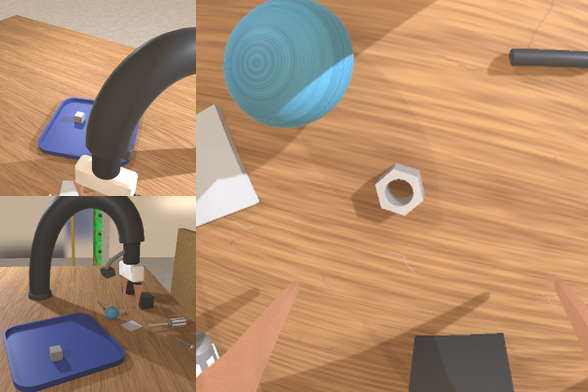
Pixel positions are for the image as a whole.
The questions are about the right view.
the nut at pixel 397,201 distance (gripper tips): 0.035 meters
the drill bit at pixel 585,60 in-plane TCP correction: Right 0.057 meters and up 0.084 meters
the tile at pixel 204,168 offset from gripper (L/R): Left 0.099 meters
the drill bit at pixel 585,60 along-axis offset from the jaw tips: 0.011 meters
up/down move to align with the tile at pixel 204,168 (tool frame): Up 0.040 meters
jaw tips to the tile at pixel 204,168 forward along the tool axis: 0.023 meters
